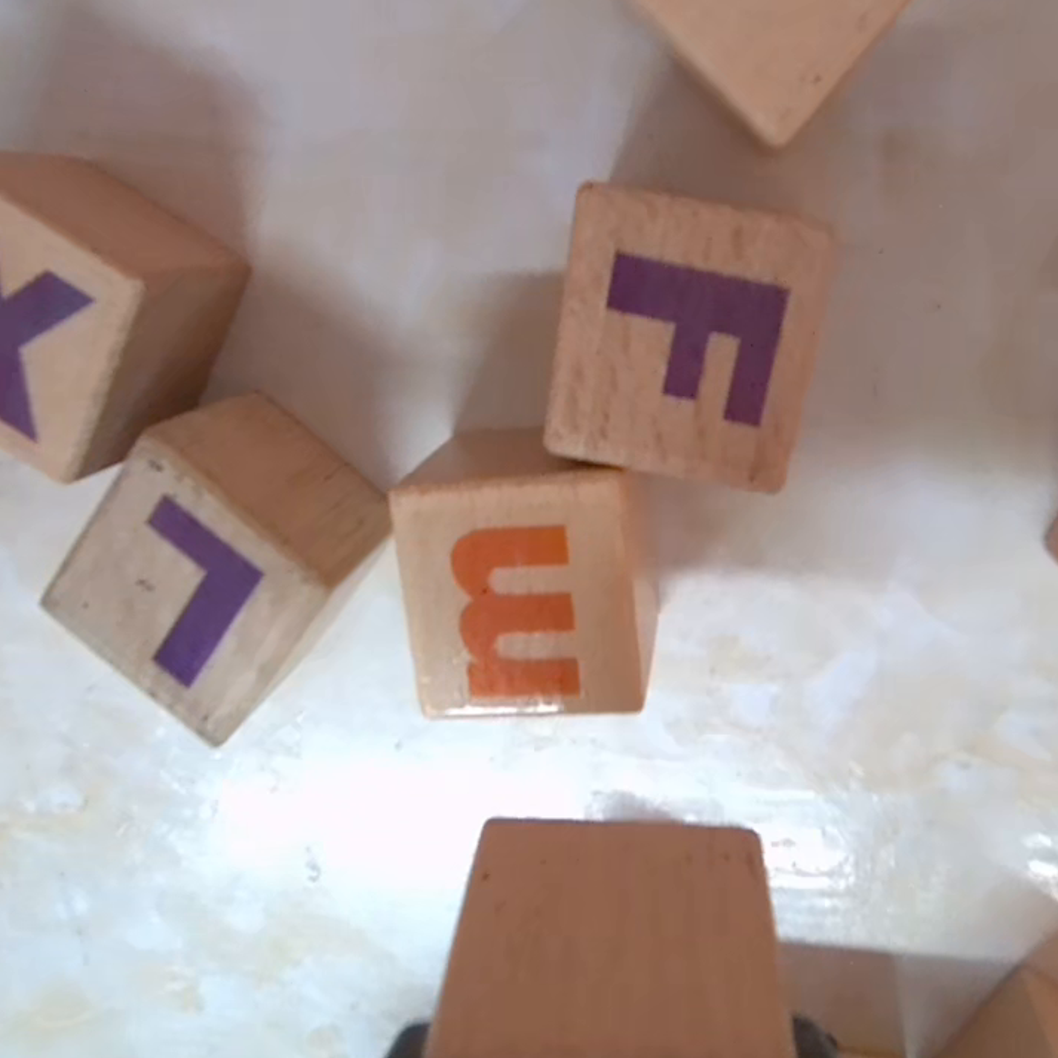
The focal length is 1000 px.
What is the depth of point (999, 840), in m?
0.15
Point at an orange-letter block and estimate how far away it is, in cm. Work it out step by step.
Pixel: (514, 529)
Edge pixels: (401, 574), (649, 569)
Span in the image = √((649 − 401)² + (574 − 569)²) = 248 px
Actual span ≈ 3.1 cm
Depth = focal length × actual span ÷ span in the image = 1000 × 3.1 ÷ 248 = 12.5 cm
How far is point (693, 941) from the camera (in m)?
0.09
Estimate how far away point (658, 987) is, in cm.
8.4
